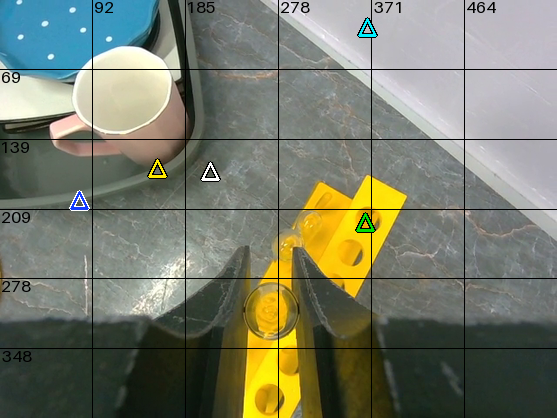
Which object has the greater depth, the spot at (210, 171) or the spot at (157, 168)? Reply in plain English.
Farther: the spot at (210, 171)
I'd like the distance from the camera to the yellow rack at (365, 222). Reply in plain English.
289 mm, roughly.
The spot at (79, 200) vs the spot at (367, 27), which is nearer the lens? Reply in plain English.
The spot at (79, 200) is the nearer one.
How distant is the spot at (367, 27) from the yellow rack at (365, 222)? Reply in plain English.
Somewhere around 234 mm.
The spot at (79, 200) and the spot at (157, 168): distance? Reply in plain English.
Just about 79 mm.
